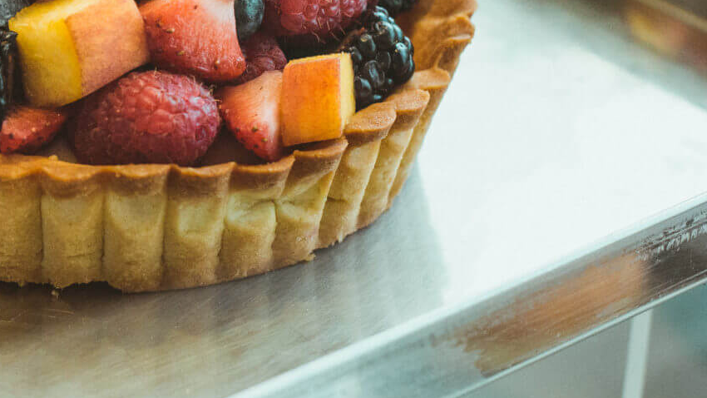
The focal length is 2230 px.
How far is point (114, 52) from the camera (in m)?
0.475
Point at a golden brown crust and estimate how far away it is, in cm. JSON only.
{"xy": [96, 200], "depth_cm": 47.4}
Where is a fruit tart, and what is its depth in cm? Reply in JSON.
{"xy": [101, 40], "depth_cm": 47.2}
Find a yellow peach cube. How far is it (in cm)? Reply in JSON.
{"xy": [78, 44], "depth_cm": 46.9}
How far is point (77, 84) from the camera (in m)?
0.474
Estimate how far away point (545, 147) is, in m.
0.518
